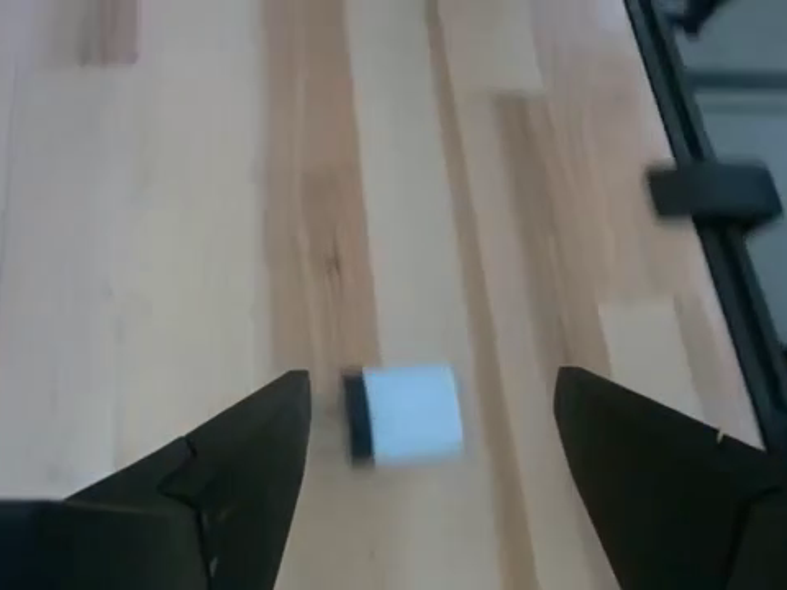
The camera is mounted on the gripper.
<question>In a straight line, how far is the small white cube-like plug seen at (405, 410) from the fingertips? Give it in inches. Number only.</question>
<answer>2.1</answer>
